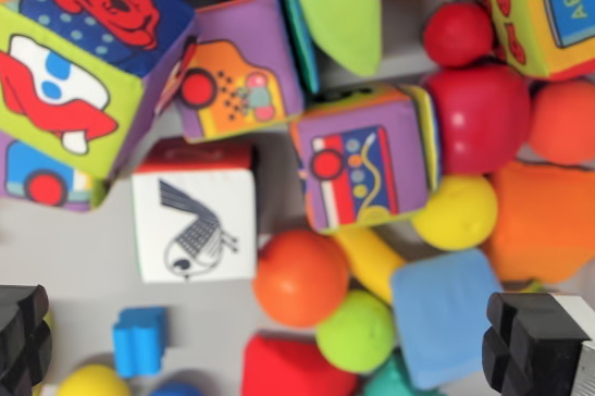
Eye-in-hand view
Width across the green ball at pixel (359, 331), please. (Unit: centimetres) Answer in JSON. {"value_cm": 5.9}
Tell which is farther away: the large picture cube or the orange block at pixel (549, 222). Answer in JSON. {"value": "orange block"}
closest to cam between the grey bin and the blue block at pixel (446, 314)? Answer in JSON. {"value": "blue block"}
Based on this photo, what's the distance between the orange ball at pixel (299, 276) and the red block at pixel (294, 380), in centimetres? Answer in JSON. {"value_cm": 9.9}
